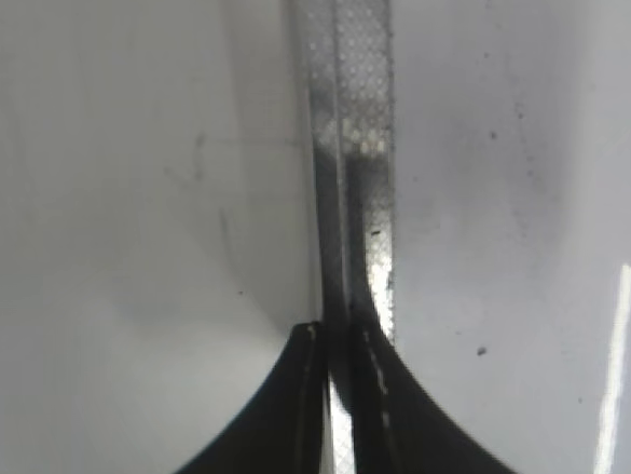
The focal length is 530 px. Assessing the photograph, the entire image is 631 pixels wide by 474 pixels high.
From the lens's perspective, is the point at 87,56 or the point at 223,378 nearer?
the point at 87,56

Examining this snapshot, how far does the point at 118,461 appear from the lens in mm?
146

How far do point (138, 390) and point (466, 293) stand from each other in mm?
85

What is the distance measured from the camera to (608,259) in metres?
0.124

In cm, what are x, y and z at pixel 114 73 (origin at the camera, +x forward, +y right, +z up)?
(10.7, -4.0, 3.3)

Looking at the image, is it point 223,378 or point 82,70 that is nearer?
point 82,70

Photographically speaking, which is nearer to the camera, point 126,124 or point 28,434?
point 126,124

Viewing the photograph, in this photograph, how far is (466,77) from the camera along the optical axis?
106 mm

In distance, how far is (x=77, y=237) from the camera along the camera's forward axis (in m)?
0.120

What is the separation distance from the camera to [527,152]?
0.111 meters

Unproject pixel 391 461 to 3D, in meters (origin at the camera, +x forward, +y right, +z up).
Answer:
(0.071, 0.010, -0.029)

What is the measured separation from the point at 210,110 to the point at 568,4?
7.6cm

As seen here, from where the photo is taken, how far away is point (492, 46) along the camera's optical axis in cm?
10.5

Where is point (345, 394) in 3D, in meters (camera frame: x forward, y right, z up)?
(0.119, 0.007, -0.035)

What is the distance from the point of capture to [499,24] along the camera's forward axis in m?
0.107

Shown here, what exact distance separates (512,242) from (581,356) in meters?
0.042

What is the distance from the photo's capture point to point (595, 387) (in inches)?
5.44

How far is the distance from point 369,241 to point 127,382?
2.90 inches

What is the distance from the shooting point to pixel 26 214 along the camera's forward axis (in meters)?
0.118

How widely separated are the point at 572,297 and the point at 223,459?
0.091 meters

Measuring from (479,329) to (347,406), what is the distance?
0.116 feet
